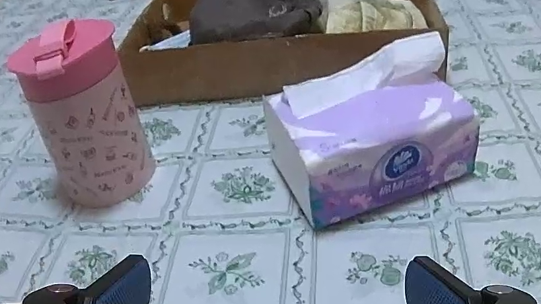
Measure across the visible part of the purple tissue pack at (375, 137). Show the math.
True size ≈ 10.6 cm
Opposite edges: (346, 68), (401, 199)
Size in the image = sqrt((401 - 346)^2 + (199 - 68)^2) = 142 px
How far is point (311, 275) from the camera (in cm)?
31.1
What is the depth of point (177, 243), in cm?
34.6
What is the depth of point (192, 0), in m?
0.645
